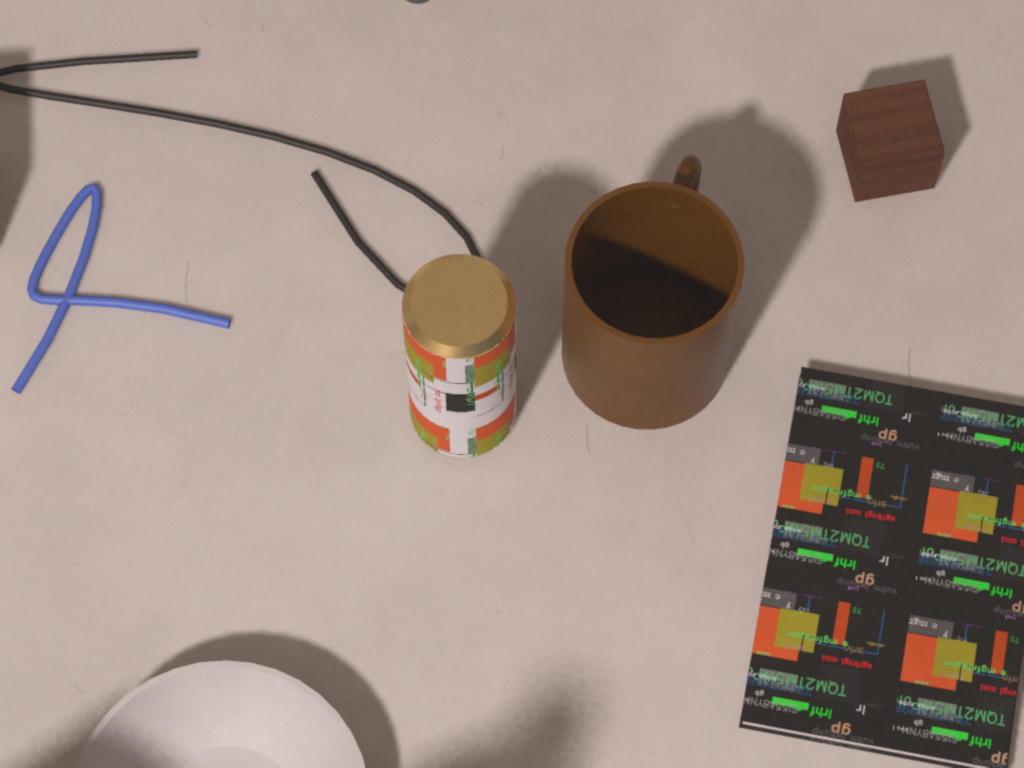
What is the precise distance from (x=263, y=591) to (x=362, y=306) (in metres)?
0.160

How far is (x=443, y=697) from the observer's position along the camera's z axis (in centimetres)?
147.4

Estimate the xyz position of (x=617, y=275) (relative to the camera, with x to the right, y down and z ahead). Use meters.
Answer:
(0.053, -0.055, 1.547)

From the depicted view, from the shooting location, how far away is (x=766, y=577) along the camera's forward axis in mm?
1484

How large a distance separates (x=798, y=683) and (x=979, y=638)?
3.58 inches

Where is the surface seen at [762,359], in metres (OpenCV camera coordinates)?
(0.127, -0.012, 1.542)

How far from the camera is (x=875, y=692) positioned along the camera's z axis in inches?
57.56

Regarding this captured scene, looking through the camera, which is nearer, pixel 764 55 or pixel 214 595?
pixel 214 595

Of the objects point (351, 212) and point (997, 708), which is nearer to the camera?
point (997, 708)

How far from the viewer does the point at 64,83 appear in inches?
63.11

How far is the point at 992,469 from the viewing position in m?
1.506

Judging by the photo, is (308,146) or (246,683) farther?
(308,146)

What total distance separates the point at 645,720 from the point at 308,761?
0.163m

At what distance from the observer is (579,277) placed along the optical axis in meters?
1.508

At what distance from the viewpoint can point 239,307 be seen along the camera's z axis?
155.3 cm

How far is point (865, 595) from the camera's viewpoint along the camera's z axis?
4.858 feet

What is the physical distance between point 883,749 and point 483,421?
0.815 ft

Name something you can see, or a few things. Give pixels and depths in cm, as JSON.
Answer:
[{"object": "can", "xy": [460, 354], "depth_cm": 140.0}]
